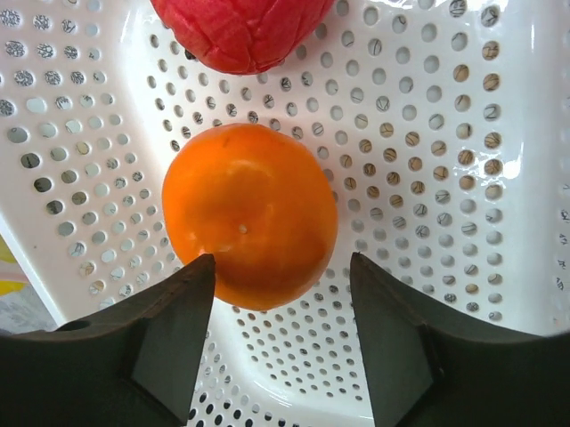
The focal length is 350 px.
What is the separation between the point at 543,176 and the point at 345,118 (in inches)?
3.46

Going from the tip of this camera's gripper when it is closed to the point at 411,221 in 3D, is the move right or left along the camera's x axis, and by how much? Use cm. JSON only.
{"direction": "right", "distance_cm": 6.5}

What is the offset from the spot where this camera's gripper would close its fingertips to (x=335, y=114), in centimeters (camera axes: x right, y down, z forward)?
(2.5, -6.9, 1.8)

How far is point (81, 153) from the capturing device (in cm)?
17.4

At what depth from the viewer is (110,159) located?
0.189 meters

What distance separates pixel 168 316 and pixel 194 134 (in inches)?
5.02

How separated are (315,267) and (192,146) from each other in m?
0.072

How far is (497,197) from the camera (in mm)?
158

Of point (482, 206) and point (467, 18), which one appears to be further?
point (482, 206)

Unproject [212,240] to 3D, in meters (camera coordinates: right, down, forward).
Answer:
(-0.030, 0.009, 0.142)

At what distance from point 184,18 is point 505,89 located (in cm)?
12.4

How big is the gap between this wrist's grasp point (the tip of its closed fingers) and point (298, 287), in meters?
0.013

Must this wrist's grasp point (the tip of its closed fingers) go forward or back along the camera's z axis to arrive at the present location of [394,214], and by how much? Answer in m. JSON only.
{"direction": "forward", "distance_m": 0.029}

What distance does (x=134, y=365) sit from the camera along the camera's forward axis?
72 mm

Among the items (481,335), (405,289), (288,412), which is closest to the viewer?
(481,335)

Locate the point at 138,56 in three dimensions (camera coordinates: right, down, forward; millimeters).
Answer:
(-78, -86, 184)

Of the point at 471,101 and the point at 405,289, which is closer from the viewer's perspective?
the point at 405,289

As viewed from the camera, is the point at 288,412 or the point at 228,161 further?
the point at 288,412

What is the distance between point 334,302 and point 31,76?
0.193 m

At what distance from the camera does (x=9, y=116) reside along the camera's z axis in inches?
5.77

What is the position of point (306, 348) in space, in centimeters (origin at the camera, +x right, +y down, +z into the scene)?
(1.5, 9.1, 24.2)

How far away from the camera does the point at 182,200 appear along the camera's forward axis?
14.4 centimetres

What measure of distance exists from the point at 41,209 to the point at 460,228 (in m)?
0.198

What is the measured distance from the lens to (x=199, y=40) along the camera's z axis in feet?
0.355

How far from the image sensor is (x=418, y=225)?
6.94 inches

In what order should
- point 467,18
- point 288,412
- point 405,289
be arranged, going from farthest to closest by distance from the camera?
point 288,412
point 467,18
point 405,289

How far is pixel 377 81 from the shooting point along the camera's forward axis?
0.507ft
